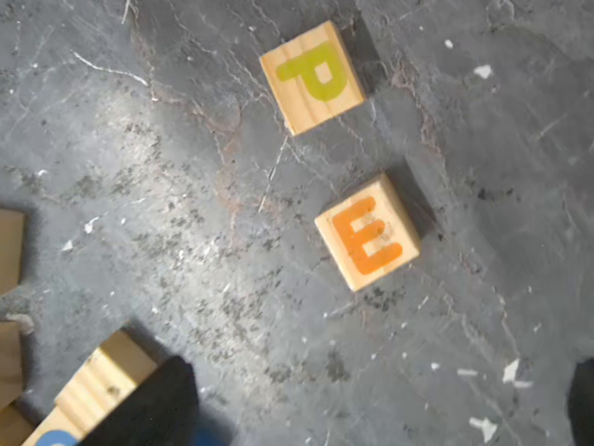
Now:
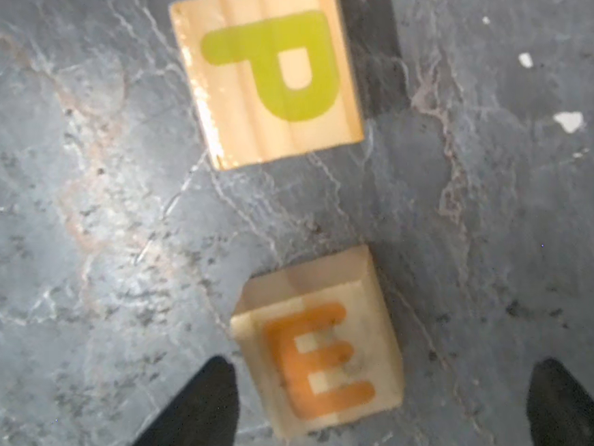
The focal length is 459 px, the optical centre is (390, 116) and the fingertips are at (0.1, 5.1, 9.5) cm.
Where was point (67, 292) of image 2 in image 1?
[223, 239]
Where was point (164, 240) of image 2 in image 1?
[271, 195]
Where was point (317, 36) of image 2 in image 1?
[330, 53]
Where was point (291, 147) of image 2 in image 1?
[328, 113]
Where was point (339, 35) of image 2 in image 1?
[341, 50]
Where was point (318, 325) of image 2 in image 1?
[361, 212]
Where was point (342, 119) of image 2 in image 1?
[351, 93]
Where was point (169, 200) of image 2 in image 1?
[271, 170]
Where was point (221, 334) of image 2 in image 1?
[313, 247]
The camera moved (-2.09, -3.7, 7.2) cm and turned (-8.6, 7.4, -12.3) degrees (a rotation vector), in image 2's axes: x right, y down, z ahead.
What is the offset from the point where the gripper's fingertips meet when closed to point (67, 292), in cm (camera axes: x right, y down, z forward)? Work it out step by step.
Match in image 1: (223, 239)
Lens distortion: small
Corrected for the turn = (223, 239) rotated by (8.6, -7.4, 12.3) degrees = (141, 127)
Parallax in y = 127 - 292 = -165 px
Pixels from centre = 127 - 116 = 11 px
Depth = (focal length · move down - pixels from centre · move ahead) / parallax = (459 · (-3.7) - 11 · 7.2) / (-165) = (-1698.3 - 79.2) / (-165) = -1777.5 / (-165) = 10.8 cm
Right of the camera ≈ -7.6 cm
Down from the camera ≈ 3.9 cm
From the fingertips = (right, down, depth) - fingertips = (-7.6, 3.9, 10.8) - (0.1, 5.1, 9.5) = (-7.7, -1.2, 1.3) cm
Between the fingers? no
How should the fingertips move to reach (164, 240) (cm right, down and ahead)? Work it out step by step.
Match in image 1: (271, 195)
Lens distortion: small
Corrected for the turn = (271, 195) rotated by (8.6, -7.4, 12.3) degrees = (200, 93)
Parallax in y = 93 - 240 = -147 px
Pixels from centre = 93 - 116 = -23 px
Depth = (focal length · move down - pixels from centre · move ahead) / parallax = (459 · (-3.7) - (-23) · 7.2) / (-147) = (-1698.3 - (-165.6)) / (-147) = -1532.7 / (-147) = 10.4 cm
Right of the camera ≈ -5.1 cm
Down from the camera ≈ 2.6 cm
From the fingertips = (right, down, depth) - fingertips = (-5.1, 2.6, 10.4) - (0.1, 5.1, 9.5) = (-5.2, -2.5, 0.9) cm
Between the fingers? no
